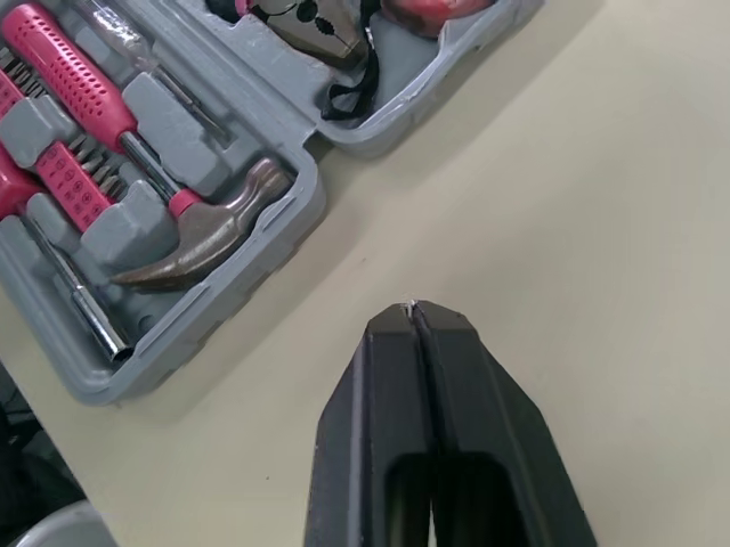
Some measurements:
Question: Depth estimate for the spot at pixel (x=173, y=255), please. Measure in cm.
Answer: 16.2

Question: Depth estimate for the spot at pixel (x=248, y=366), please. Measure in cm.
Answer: 16.5

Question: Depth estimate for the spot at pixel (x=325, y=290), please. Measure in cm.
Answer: 16.5

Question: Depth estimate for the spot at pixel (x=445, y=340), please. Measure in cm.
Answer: 7.4

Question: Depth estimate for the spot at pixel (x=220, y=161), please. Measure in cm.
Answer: 17.2

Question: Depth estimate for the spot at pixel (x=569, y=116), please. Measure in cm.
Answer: 15.8

